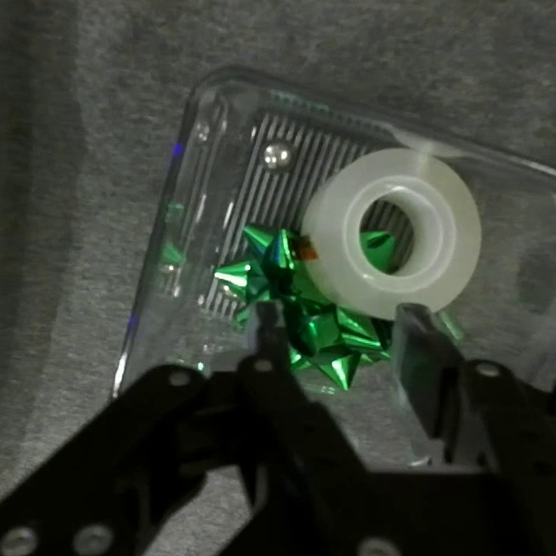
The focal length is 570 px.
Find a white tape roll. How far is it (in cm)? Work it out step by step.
Location: (447, 247)
Edges: (365, 314), (424, 137)
Size in the image = √((424 − 365)² + (314 − 137)²) = 187 px
Physical size ≈ 6.4 cm
Depth = focal length × physical size ÷ size in the image = 570 × 6.4 ÷ 187 = 19.5 cm
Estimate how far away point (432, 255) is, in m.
0.185
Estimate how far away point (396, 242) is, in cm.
19.6
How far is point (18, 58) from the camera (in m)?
0.187
